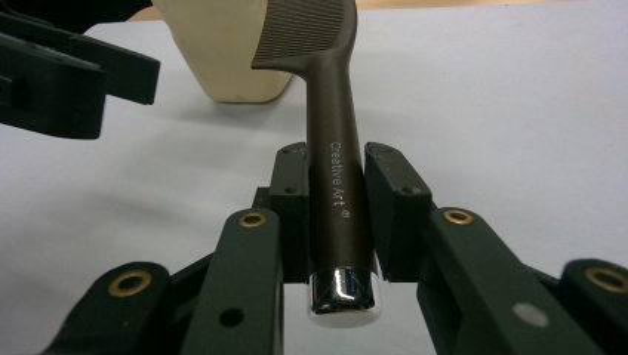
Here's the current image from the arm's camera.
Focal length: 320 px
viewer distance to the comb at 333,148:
0.09 m
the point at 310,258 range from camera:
0.08 m
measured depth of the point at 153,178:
0.26 m
